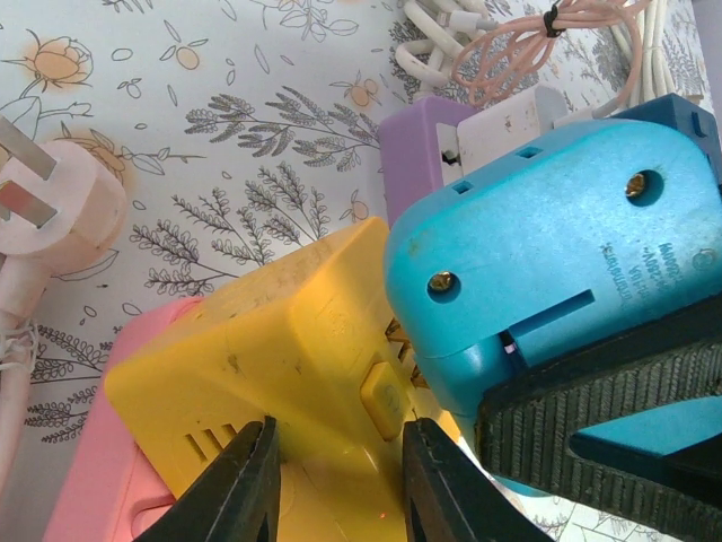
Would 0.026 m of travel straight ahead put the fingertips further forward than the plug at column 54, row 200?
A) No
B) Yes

A) No

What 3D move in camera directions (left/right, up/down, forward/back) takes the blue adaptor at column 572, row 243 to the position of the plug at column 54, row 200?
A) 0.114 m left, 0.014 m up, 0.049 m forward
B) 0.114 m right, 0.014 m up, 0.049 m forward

A) 0.114 m left, 0.014 m up, 0.049 m forward

